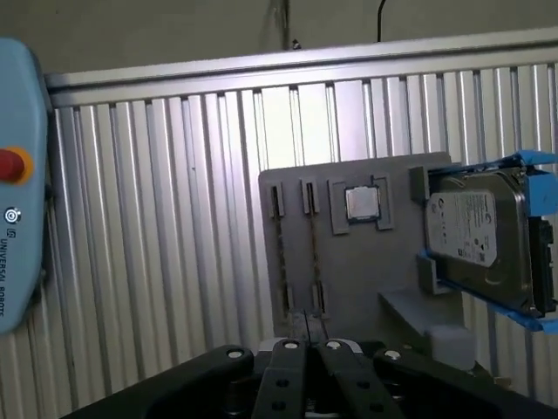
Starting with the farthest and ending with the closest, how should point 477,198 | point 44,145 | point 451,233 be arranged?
1. point 44,145
2. point 451,233
3. point 477,198

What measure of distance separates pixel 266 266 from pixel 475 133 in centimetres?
26.8

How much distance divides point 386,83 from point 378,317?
25.2 centimetres

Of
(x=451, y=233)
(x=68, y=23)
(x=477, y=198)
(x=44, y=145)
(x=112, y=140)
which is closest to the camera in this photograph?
(x=477, y=198)

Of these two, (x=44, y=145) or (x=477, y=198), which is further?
(x=44, y=145)

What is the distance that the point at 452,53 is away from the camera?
367 mm

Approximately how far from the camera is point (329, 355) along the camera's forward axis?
109 mm

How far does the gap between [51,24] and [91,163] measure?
104.9cm

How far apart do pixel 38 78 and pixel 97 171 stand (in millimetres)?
104

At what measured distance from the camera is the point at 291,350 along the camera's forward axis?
0.111m

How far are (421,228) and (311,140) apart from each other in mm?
150

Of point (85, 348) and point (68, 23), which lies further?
point (68, 23)

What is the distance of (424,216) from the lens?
363 mm

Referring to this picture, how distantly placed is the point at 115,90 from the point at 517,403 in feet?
1.366

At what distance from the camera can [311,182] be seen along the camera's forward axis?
0.346 meters

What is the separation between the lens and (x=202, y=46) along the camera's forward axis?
43.19 inches

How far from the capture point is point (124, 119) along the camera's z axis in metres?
0.374

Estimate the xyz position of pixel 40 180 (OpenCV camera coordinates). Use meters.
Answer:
(-0.239, -0.033, 0.342)

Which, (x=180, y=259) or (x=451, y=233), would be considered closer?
(x=451, y=233)

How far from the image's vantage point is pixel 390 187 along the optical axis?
0.358m

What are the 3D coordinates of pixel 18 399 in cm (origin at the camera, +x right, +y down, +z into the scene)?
(-29.4, 21.0, 38.5)

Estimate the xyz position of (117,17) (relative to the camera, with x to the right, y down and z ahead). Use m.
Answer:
(-0.523, -0.629, 1.099)

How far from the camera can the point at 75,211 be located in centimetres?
37.8
